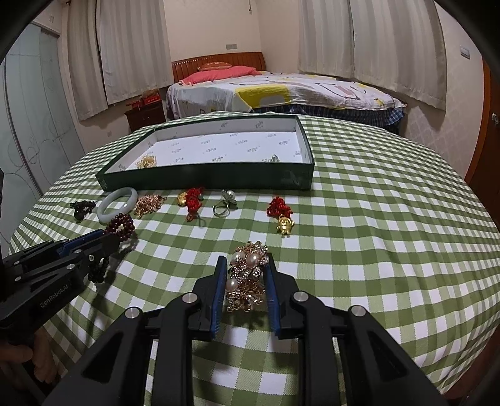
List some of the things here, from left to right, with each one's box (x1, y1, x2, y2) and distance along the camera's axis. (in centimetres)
1. black bead bracelet: [69, 201, 96, 223], 22.0 cm
2. green shallow box: [96, 114, 314, 191], 29.1 cm
3. pale jade bangle: [97, 187, 138, 224], 20.1 cm
4. wooden nightstand: [125, 101, 166, 132], 181.8 cm
5. gold jewelry piece: [134, 195, 165, 219], 21.0 cm
6. gold jewelry piece: [136, 155, 157, 169], 28.9 cm
7. bed: [167, 52, 405, 133], 66.7 cm
8. gold jewelry piece: [177, 191, 187, 207], 21.6 cm
9. red cord gold charm: [178, 187, 204, 222], 20.9 cm
10. red pillow: [179, 66, 261, 85], 179.7 cm
11. red pillow: [198, 62, 232, 71], 178.1 cm
12. silver pearl ring: [212, 190, 237, 217], 20.0 cm
13. gold jewelry piece: [226, 241, 269, 312], 10.8 cm
14. red cord gold charm: [266, 196, 295, 236], 17.8 cm
15. gold jewelry piece: [277, 215, 295, 236], 16.9 cm

